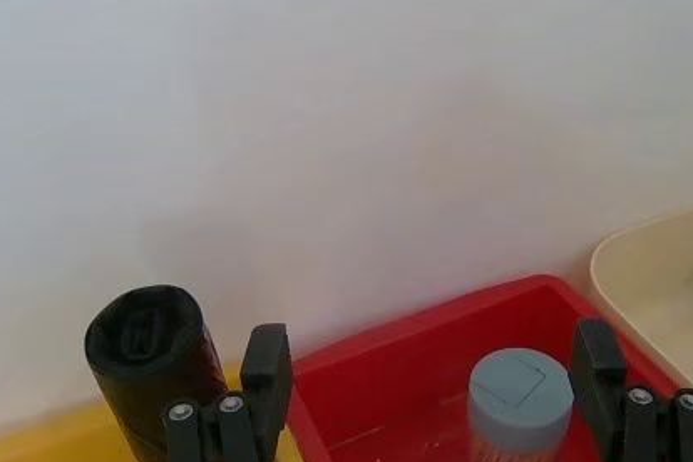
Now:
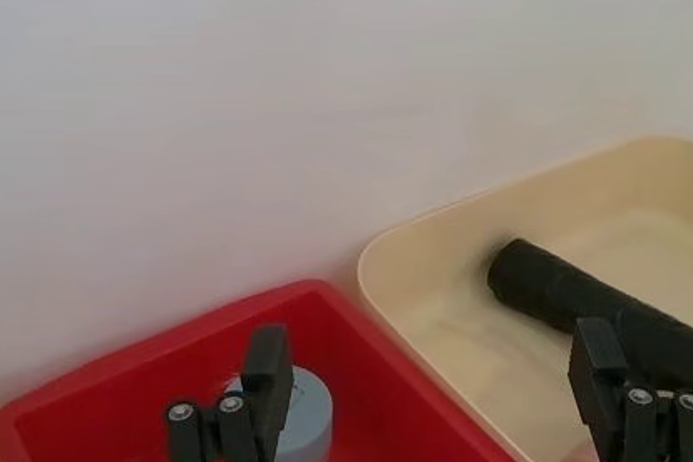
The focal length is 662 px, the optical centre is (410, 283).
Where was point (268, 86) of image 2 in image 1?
[525, 90]
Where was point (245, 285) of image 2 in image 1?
[485, 277]
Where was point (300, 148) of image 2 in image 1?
[547, 149]
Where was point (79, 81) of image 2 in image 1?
[375, 88]
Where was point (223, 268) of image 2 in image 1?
[468, 259]
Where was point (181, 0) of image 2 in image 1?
[461, 15]
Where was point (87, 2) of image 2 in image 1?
[389, 20]
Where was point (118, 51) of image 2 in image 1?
[406, 61]
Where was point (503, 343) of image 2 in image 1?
out of view
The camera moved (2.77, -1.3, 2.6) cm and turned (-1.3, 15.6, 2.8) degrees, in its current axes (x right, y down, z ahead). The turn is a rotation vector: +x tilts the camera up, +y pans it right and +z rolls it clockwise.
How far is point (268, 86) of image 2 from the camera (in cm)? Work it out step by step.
Match in image 1: (525, 90)
Lens distortion: small
With the camera's turn undone = (525, 90) rotated by (1.3, -15.6, -2.8) degrees = (334, 74)
Disparity in x = 334 - 268 = 66 px
Pixels from centre = 334 - 410 = -76 px
Depth = (focal length * move right - pixels from centre * move ahead) / disparity = (662 * 2.77 - (-76) * 2.6) / 66 = (1833.74 - (-197.6)) / 66 = 2031.34 / 66 = 30.8 cm
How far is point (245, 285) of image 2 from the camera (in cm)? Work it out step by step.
Match in image 1: (485, 277)
Lens distortion: small
With the camera's turn undone = (485, 277) rotated by (1.3, -15.6, -2.8) degrees = (303, 263)
Disparity in x = 303 - 245 = 58 px
Pixels from centre = 303 - 410 = -107 px
Depth = (focal length * move right - pixels from centre * move ahead) / disparity = (662 * 2.77 - (-107) * 2.6) / 58 = (1833.74 - (-278.2)) / 58 = 2111.94 / 58 = 36.4 cm
